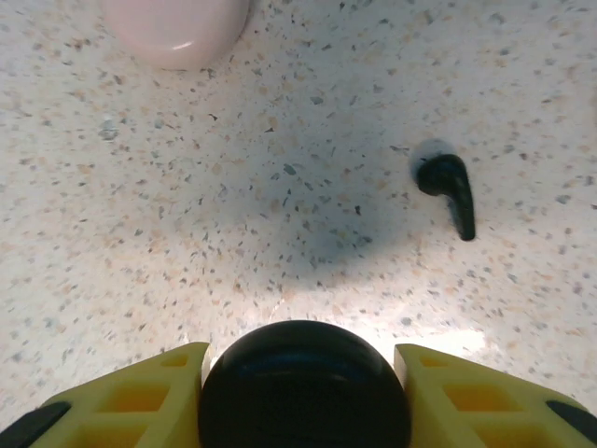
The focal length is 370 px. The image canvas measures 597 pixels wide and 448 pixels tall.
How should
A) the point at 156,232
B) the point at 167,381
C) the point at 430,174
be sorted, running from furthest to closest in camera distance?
the point at 156,232, the point at 430,174, the point at 167,381

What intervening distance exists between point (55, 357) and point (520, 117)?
0.215 meters

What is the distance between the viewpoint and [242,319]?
151 millimetres

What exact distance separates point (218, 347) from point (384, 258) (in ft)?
0.259

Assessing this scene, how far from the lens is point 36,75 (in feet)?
0.458

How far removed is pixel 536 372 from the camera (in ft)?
0.462

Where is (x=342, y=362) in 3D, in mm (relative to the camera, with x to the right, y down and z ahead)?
(9, 28, 76)

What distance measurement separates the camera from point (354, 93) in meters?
0.128

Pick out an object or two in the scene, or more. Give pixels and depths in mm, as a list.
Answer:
- round black charging case (305, 393): 76 mm
- pale pink case (178, 28): 113 mm

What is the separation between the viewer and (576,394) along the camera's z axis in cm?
14.1

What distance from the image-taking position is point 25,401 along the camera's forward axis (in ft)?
0.568

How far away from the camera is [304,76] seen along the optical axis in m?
0.129

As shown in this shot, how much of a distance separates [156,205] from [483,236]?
0.125 metres

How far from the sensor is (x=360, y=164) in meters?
0.133

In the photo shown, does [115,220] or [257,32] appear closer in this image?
[257,32]

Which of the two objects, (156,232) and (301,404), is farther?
(156,232)

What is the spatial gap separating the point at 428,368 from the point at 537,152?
92mm

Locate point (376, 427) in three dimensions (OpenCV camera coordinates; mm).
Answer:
(16, 42, 76)
